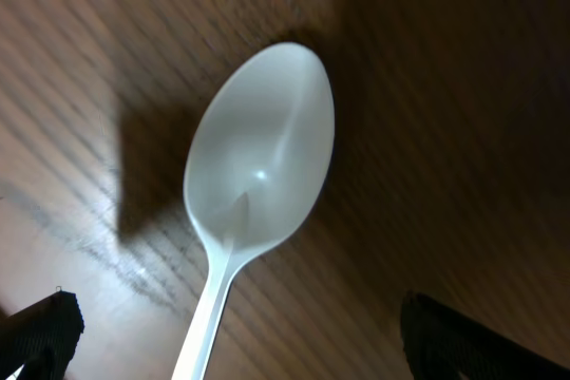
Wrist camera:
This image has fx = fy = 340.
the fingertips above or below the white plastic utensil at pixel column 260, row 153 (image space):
Below.
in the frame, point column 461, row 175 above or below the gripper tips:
Above.
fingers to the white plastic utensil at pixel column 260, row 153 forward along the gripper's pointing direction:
1.9 centimeters.
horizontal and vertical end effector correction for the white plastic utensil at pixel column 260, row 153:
Right 0.8 centimeters / up 4.0 centimeters.
